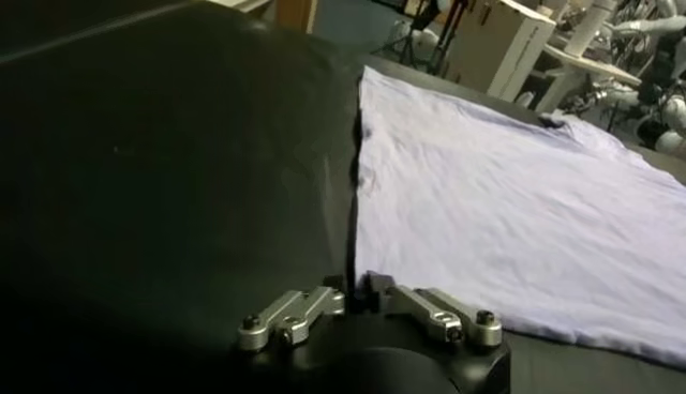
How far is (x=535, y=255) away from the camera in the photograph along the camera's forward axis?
300 millimetres

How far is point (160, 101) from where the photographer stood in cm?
33.1

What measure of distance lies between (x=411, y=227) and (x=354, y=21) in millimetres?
4558

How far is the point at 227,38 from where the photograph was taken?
50.6cm

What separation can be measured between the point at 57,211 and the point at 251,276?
4.81 inches

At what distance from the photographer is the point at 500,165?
1.387 feet

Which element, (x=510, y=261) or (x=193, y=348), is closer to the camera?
(x=193, y=348)

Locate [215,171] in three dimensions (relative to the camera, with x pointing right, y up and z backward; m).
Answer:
(-0.100, 0.021, -0.277)

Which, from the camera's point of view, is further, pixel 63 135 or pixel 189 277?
pixel 63 135

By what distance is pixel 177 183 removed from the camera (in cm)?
25.4

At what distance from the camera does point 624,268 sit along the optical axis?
0.324 metres

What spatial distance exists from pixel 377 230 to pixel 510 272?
0.109 metres

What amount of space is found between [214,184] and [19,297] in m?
0.127

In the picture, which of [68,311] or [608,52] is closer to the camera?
[68,311]

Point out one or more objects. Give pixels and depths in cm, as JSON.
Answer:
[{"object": "shirt", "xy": [504, 203], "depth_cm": 35.4}]

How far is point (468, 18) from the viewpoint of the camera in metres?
1.683

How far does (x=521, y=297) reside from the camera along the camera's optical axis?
0.256 m

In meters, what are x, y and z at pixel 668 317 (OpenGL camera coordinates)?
(0.265, -0.097, -0.284)
